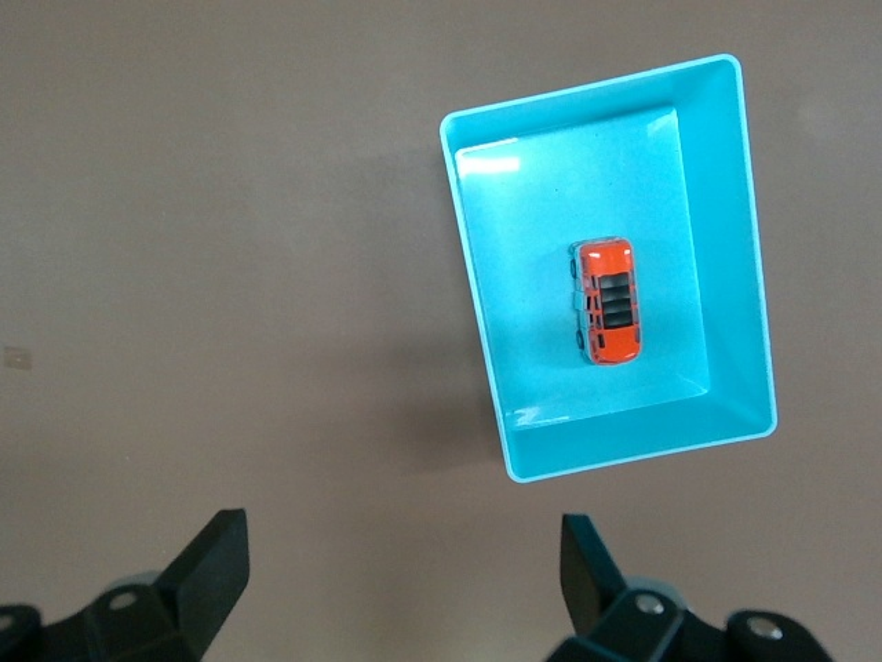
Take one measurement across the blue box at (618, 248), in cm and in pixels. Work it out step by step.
True span ≈ 32.0 cm
Opposite edges: (587, 85), (659, 455)
Span in the image = √((659 − 587)² + (455 − 85)²) = 377 px
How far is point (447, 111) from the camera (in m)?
0.522
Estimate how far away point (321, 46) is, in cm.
51.5
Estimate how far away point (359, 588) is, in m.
0.603
